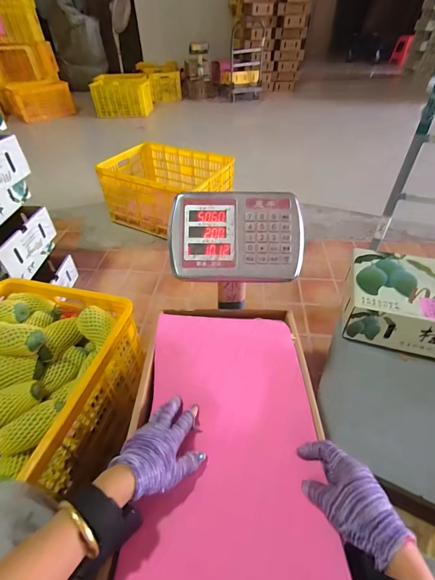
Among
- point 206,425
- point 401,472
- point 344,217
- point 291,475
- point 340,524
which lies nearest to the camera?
point 340,524

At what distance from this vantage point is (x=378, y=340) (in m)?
0.757

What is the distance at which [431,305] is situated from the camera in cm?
71.1

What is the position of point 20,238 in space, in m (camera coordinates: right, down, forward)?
(-0.621, -0.162, 0.899)

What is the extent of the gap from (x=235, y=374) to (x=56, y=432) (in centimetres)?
33.5

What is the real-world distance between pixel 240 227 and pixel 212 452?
14.36 inches

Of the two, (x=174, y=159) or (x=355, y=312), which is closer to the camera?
(x=355, y=312)

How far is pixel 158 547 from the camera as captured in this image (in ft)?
1.040

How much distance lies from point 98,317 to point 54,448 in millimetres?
283

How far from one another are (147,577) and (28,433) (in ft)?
1.316

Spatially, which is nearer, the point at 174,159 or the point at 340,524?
the point at 340,524

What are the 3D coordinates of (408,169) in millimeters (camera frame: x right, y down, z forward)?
(511, -323, 761)

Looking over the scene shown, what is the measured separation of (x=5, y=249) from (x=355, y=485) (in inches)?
39.25

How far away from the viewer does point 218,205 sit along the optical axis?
1.732 feet

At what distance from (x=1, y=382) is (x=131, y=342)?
11.13 inches

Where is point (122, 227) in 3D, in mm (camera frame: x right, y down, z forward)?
(-515, -336, 1537)

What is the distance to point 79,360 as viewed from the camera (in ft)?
2.293

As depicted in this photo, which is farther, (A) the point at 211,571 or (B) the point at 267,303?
(B) the point at 267,303

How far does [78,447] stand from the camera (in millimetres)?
592

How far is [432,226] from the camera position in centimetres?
136.4

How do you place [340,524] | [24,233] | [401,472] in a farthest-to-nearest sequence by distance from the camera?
[24,233], [401,472], [340,524]

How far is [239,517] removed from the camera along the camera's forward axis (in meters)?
0.340

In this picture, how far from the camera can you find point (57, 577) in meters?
0.238
